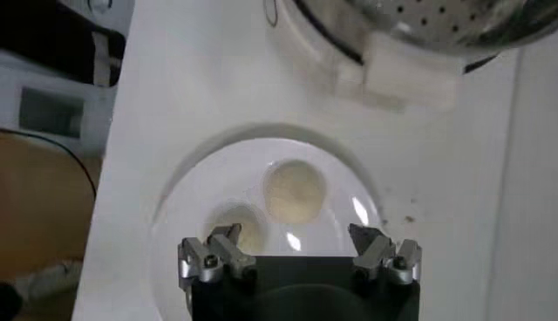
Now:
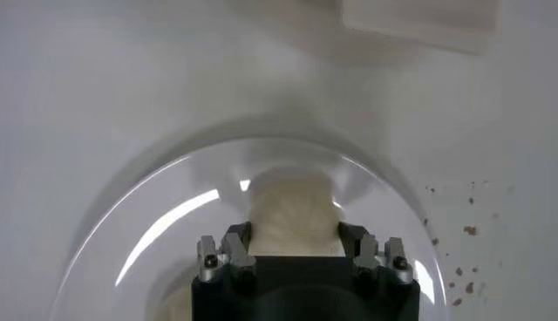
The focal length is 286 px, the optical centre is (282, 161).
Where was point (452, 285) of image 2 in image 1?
hidden
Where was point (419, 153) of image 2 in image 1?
[381, 164]
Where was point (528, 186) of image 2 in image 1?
[453, 195]
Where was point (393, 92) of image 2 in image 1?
[368, 122]
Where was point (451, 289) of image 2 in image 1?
hidden
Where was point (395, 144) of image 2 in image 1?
[366, 156]
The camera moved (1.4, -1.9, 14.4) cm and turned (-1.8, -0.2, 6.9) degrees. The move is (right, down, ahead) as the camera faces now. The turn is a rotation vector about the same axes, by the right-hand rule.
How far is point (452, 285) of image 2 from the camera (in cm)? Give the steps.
Same point in image 1: hidden, so can't triangulate
Depth by eye ≈ 27.9 cm
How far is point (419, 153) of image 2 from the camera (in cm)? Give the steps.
Same point in image 1: (381, 164)
Lens distortion: small
Corrected for the turn = (381, 164) rotated by (1.8, 0.2, -6.9) degrees = (381, 143)
Shift in x = 381 - 419 = -38 px
Pixels from centre = 381 - 282 = 99 px
Depth = (focal length × move right - pixels from centre × move ahead) / shift = (286 × 1.4 - 99 × 14.4) / (-38) = (400.4 - 1425.6) / (-38) = -1025.2 / (-38) = 27.0 cm
